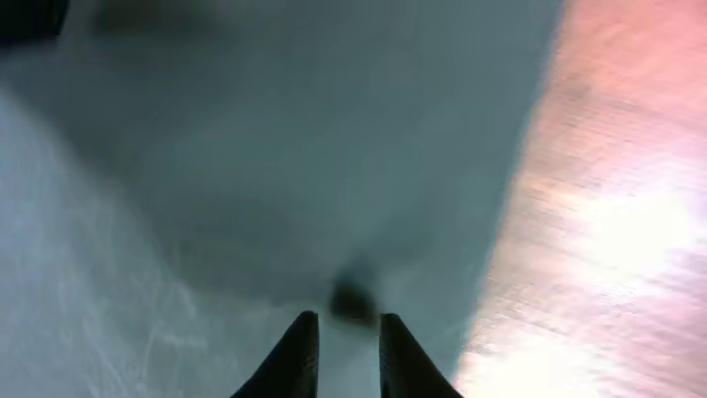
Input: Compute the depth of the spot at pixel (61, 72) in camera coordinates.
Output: The depth is 4.1 in.
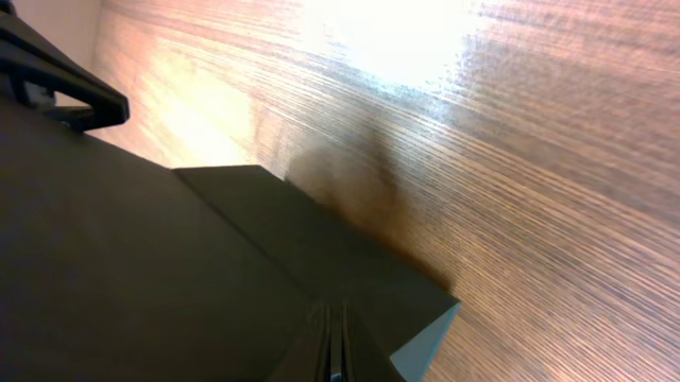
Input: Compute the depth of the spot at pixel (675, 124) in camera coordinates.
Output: The depth is 5.9 in.
